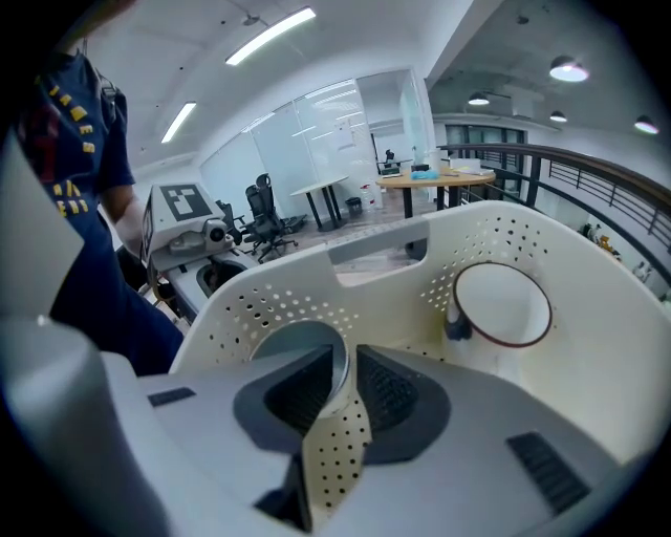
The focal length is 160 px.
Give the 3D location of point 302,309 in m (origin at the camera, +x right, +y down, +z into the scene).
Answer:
(-0.033, 0.036, 0.127)

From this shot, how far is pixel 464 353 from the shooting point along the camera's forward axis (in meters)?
0.088

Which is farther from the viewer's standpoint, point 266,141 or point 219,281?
point 266,141

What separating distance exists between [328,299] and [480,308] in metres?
0.111

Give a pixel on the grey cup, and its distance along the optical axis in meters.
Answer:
(299, 338), 0.128 meters

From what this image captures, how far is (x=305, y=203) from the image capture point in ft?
9.889

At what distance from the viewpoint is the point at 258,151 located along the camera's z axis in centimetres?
252.6

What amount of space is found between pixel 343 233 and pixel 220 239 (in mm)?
2272

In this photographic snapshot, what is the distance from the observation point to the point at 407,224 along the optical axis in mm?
110

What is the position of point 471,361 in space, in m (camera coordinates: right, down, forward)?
(0.092, 0.068, 0.084)

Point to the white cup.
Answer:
(501, 303)

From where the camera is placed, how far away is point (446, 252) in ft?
0.390

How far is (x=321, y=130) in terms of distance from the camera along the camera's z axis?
221.5 centimetres

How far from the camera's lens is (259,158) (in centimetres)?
260.7

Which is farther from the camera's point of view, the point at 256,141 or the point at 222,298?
the point at 256,141

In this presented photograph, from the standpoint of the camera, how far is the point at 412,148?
274.1 cm

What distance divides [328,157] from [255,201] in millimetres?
1470

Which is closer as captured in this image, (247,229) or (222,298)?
(222,298)

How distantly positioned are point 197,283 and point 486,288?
247 millimetres
